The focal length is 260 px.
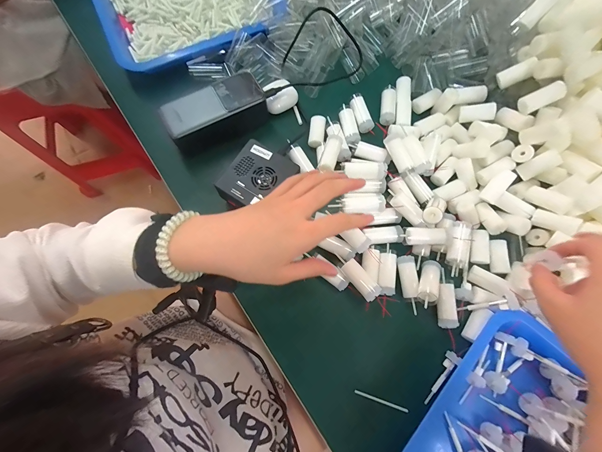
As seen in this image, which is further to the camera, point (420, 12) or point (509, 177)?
point (420, 12)

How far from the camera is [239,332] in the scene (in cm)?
49.5

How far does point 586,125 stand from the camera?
290 millimetres

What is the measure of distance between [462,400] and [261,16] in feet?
1.86

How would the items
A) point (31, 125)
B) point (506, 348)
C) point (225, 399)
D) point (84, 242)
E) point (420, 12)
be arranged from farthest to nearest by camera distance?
point (31, 125) > point (420, 12) > point (225, 399) > point (506, 348) > point (84, 242)

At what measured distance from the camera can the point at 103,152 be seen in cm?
123.4

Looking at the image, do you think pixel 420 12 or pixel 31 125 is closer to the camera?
pixel 420 12

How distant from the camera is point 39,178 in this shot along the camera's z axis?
1135mm

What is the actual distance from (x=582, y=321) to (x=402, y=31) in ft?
1.37

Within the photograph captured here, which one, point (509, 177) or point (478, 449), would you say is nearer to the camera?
point (478, 449)

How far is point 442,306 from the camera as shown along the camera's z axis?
1.012 feet

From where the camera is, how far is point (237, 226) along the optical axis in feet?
0.74

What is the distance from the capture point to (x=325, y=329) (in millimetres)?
311

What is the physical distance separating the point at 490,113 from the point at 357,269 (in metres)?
0.28

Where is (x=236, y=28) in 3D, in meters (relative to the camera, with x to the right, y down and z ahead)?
(-0.094, -0.286, 0.384)

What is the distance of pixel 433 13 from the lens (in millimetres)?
385

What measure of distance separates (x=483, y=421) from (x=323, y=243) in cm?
25.7

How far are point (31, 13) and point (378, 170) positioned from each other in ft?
2.35

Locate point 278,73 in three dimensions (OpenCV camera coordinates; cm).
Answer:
(-3.4, -22.9, 39.7)

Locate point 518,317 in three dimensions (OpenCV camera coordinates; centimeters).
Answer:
(24.2, 10.2, 29.4)

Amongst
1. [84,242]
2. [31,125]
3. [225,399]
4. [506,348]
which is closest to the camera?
[84,242]

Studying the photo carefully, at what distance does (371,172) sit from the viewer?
13.15 inches

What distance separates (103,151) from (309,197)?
139.4 cm
